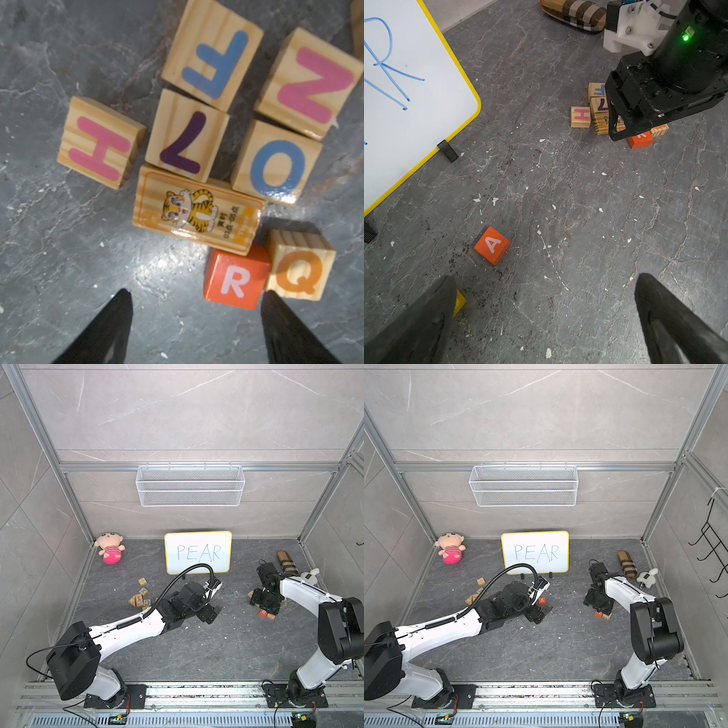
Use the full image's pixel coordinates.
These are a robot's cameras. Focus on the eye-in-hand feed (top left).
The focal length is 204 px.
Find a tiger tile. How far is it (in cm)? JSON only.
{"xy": [196, 210], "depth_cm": 9.7}
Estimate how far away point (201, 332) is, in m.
0.14
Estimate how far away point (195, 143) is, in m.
0.09
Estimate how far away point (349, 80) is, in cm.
7.8
